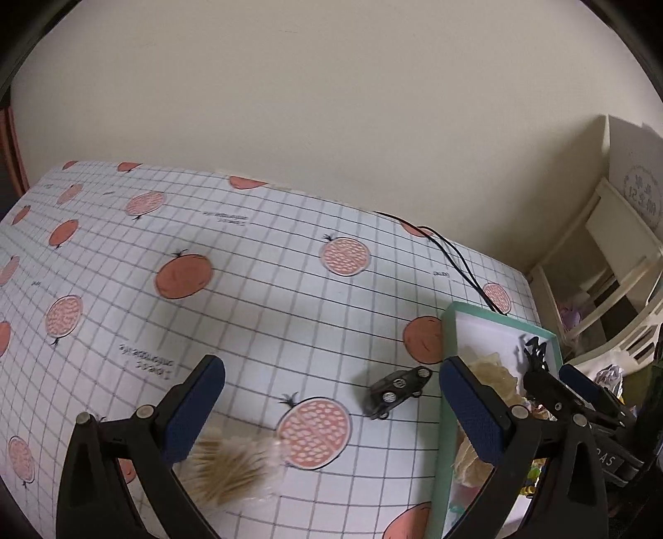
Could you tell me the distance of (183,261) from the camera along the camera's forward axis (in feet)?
0.871

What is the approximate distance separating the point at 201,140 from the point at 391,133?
36.0 cm

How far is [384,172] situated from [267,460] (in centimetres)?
44.1

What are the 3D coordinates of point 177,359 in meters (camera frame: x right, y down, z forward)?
(-0.144, 0.069, 0.202)

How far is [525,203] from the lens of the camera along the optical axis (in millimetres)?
375

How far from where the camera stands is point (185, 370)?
0.198m

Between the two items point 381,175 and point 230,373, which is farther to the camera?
point 381,175

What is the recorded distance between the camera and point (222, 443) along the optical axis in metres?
0.150

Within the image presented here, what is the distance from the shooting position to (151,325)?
21.2cm

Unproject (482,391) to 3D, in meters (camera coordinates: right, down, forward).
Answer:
(0.055, 0.038, 0.075)

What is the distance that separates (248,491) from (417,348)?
0.723ft

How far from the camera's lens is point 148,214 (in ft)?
0.972

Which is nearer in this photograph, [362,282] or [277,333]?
[277,333]

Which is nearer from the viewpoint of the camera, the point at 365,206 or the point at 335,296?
the point at 335,296

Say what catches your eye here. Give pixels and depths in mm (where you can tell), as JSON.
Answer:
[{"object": "gridded tablecloth", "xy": [257, 315], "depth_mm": 250}, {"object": "small black toy car", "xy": [396, 392], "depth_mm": 200}, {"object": "thin black cable", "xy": [449, 258]}]

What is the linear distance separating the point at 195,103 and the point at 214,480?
1.821ft

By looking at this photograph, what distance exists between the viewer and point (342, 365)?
0.238 meters

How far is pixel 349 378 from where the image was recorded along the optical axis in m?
0.232
